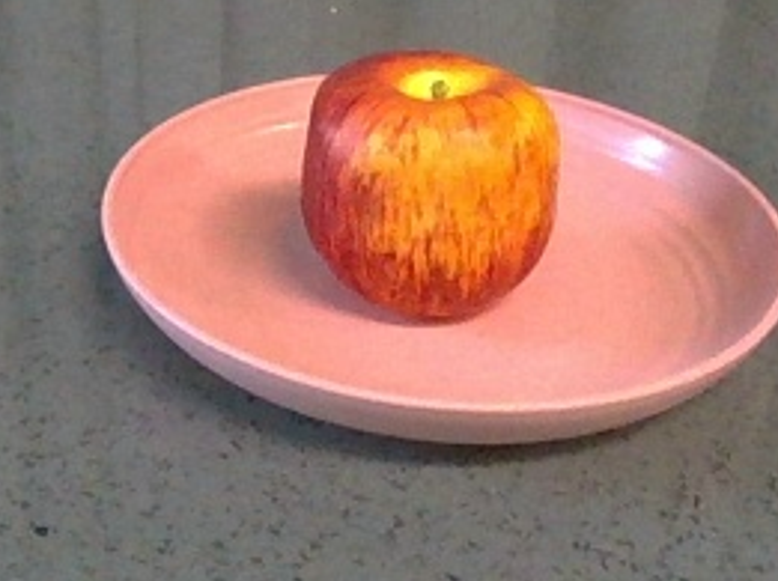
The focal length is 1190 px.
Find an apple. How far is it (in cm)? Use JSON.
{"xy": [430, 183], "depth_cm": 29.7}
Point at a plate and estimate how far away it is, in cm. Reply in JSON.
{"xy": [654, 287], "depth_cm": 34.8}
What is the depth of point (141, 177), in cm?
36.0
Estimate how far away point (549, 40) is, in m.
0.560
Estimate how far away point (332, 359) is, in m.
0.318
